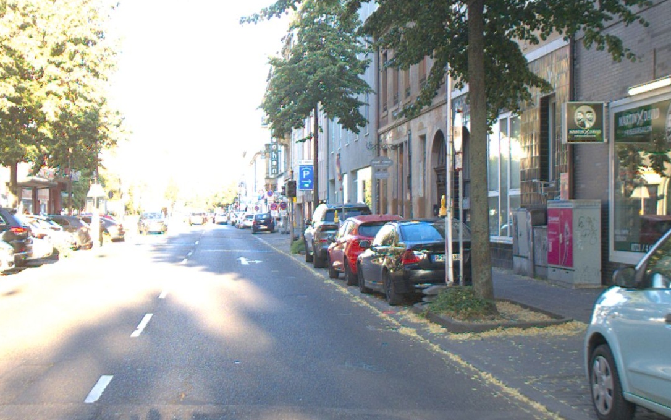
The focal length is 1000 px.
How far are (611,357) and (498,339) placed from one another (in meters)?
4.64

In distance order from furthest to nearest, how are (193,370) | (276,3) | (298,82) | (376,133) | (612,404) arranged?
1. (376,133)
2. (298,82)
3. (276,3)
4. (193,370)
5. (612,404)

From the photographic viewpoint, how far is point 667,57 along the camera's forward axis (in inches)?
635

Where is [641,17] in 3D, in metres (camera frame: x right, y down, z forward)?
(5.06, -3.06, 17.10)

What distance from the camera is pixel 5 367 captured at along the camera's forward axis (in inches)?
393

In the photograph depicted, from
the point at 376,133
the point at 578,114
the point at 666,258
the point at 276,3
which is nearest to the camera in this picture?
the point at 666,258

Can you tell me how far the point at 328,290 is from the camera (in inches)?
817

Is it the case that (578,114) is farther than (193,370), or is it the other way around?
(578,114)

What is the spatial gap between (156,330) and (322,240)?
50.7 ft

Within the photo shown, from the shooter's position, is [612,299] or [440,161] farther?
[440,161]

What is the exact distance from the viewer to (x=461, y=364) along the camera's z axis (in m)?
10.8

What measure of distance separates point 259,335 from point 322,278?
1179cm

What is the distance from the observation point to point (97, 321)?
14.3m

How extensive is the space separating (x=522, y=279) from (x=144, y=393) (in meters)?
13.6

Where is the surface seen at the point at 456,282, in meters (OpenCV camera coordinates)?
(1.82, 1.05, 15.41)

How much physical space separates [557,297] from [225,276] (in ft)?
32.9

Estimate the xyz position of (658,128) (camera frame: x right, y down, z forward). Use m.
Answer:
(5.14, -1.23, 16.48)

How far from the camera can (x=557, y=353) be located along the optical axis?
1108 cm

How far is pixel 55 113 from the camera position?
34957 mm

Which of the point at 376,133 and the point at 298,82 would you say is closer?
the point at 298,82

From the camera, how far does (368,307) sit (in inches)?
682

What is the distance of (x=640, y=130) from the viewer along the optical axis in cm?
1714

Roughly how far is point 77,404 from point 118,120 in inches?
2058
